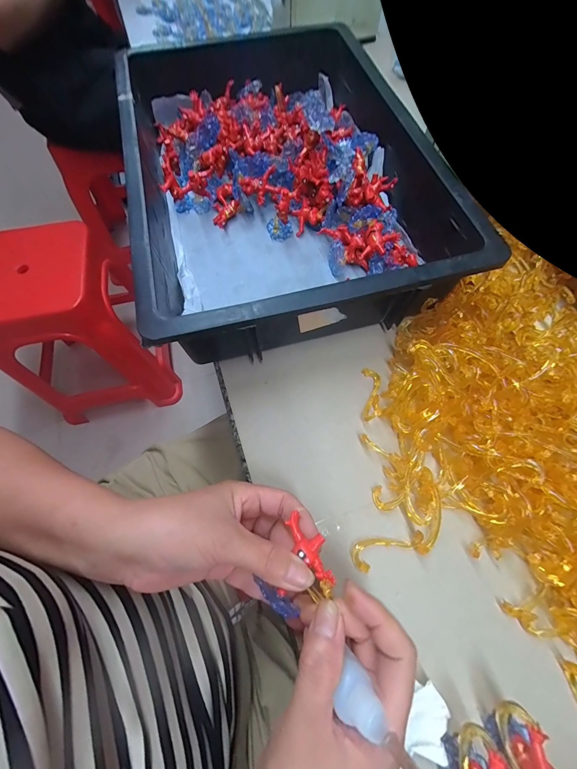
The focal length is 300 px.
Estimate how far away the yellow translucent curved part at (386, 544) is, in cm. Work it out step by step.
Endpoints: (352, 562), (420, 531)
Real span: about 6.1 cm
Span in pixels = sqrt((420 - 352)^2 + (562 - 531)^2) = 75 px
Depth = focal length * real span / span in pixels = 300 * 6.1 / 75 = 24.4 cm
